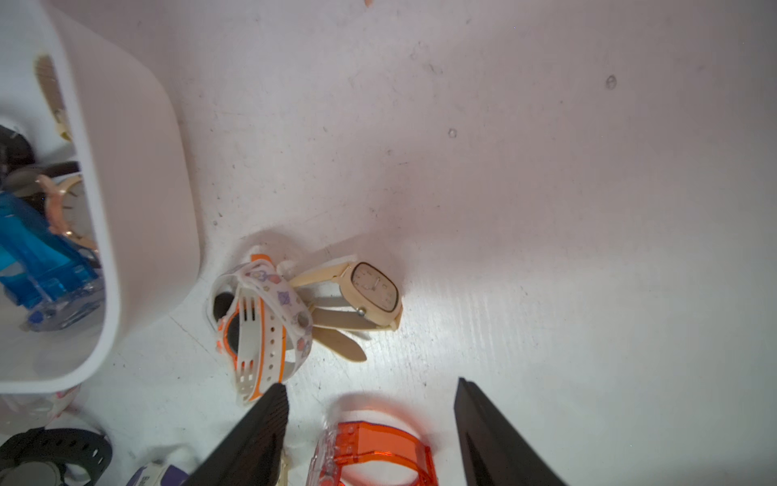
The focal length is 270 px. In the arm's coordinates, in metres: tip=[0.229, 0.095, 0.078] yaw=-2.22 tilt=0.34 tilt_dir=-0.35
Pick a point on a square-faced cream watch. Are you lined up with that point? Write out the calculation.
Square-faced cream watch: pixel (374, 287)
Going straight down, the gripper lands at: (393, 315)
Gap right in the picture ≈ -0.009 m
Gap up in the picture ≈ 0.022 m
Picture right, in the arm's axes = (cos(yaw), sin(yaw)) = (cos(-2.22), sin(-2.22)) = (-0.605, -0.797)
Picture up, in the arm's axes = (-sin(yaw), cos(yaw)) = (0.797, -0.605)
Move = gap right × picture right + gap up × picture up = -0.009 × (-0.605, -0.797) + 0.022 × (0.797, -0.605) = (0.023, -0.006) m
New position = tip + move = (0.229, 0.095) + (0.023, -0.006) = (0.252, 0.089) m
Length of the move = √(0.023² + (-0.006)²) = 0.024 m
Lined up (within 0.02 m)? 0.024 ≥ 0.02, so no
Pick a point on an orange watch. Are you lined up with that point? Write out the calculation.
Orange watch: pixel (370, 442)
Going straight down, the gripper lands at: (393, 315)
Gap right in the picture ≈ -0.012 m
Gap up in the picture ≈ -0.065 m
Picture right, in the arm's axes = (cos(yaw), sin(yaw)) = (cos(-2.22), sin(-2.22)) = (-0.605, -0.797)
Picture up, in the arm's axes = (-sin(yaw), cos(yaw)) = (0.797, -0.605)
Move = gap right × picture right + gap up × picture up = -0.012 × (-0.605, -0.797) + (-0.065) × (0.797, -0.605) = (-0.045, 0.049) m
New position = tip + move = (0.229, 0.095) + (-0.045, 0.049) = (0.184, 0.144) m
Length of the move = √((-0.045)² + 0.049²) = 0.067 m
Lined up (within 0.02 m)? 0.067 ≥ 0.02, so no
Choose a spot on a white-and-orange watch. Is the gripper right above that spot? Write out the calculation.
White-and-orange watch: pixel (247, 333)
Going straight down, the gripper lands at: (393, 315)
Gap right in the picture ≈ -0.080 m
Gap up in the picture ≈ -0.004 m
Picture right, in the arm's axes = (cos(yaw), sin(yaw)) = (cos(-2.22), sin(-2.22)) = (-0.605, -0.797)
Picture up, in the arm's axes = (-sin(yaw), cos(yaw)) = (0.797, -0.605)
Move = gap right × picture right + gap up × picture up = -0.080 × (-0.605, -0.797) + (-0.004) × (0.797, -0.605) = (0.045, 0.066) m
New position = tip + move = (0.229, 0.095) + (0.045, 0.066) = (0.274, 0.161) m
Length of the move = √(0.045² + 0.066²) = 0.080 m
Lined up (within 0.02 m)? 0.080 ≥ 0.02, so no
